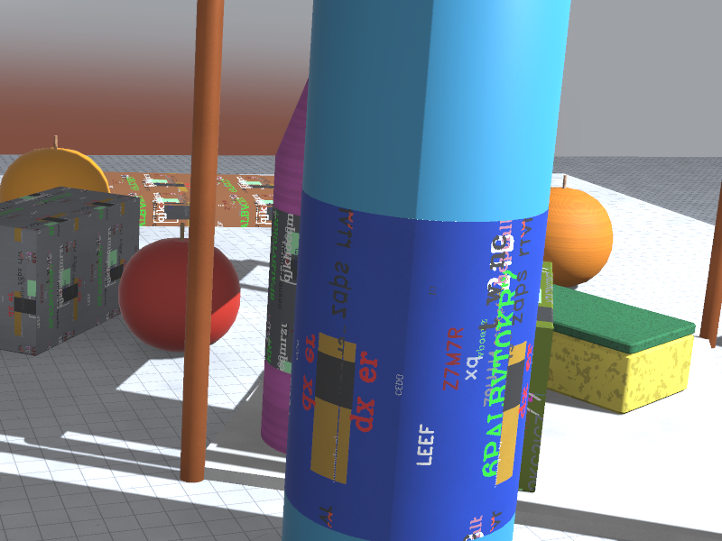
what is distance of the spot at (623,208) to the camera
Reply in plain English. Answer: Close to 129.4 centimeters.
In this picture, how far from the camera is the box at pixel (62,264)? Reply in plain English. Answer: Close to 72.9 centimeters.
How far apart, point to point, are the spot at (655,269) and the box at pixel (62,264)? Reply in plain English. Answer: It's about 52.1 centimeters.
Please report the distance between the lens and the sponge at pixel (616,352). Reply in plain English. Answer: The camera is 66.7 centimeters from the sponge at pixel (616,352).
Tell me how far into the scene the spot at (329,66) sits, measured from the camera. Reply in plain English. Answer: About 40.9 centimeters.
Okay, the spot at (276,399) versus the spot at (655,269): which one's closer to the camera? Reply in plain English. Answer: The nearer one is the spot at (276,399).
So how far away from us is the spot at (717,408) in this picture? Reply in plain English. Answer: It's about 69.3 centimeters away.
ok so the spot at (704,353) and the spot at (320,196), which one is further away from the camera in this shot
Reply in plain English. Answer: The spot at (704,353) is deeper.
